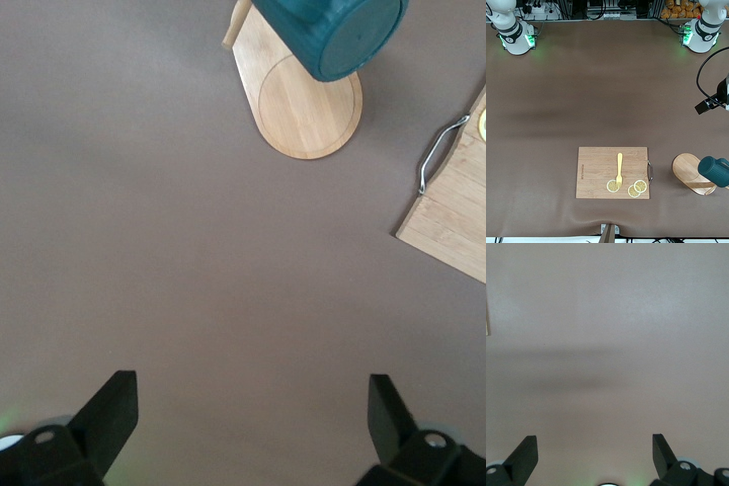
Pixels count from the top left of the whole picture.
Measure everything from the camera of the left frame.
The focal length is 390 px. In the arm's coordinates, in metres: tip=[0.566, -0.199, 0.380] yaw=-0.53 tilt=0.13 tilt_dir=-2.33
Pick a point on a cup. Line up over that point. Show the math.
Cup: pixel (331, 30)
Where the gripper would land: (280, 231)
Error right in the picture ≈ 0.040 m
Error up in the picture ≈ 0.169 m
Picture right, in the arm's axes = (cos(yaw), sin(yaw)) = (cos(-0.53), sin(-0.53)) = (0.863, -0.506)
Picture up, in the arm's axes = (-sin(yaw), cos(yaw)) = (0.506, 0.863)
Move = error right · picture right + error up · picture up = 0.040 · (0.863, -0.506) + 0.169 · (0.506, 0.863) = (0.120, 0.126) m
New position = tip + move = (0.566, -0.199) + (0.120, 0.126) = (0.686, -0.073) m
Distance to move = √(0.120² + 0.126²) = 0.174 m
Lined up to begin with (within 0.02 m)? 0.174 ≥ 0.02, so no
